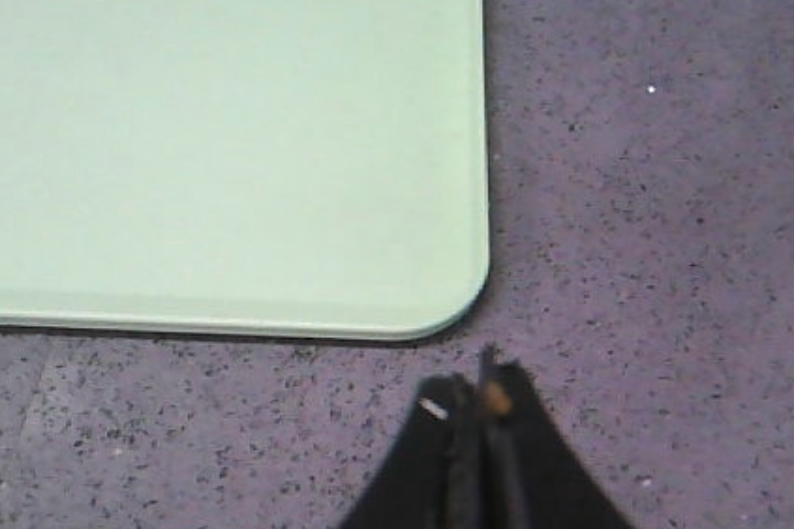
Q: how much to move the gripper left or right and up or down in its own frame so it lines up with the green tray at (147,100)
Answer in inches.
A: Left: 5.3 inches, then down: 1.2 inches
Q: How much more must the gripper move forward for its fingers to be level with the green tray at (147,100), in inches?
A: 10.9 inches
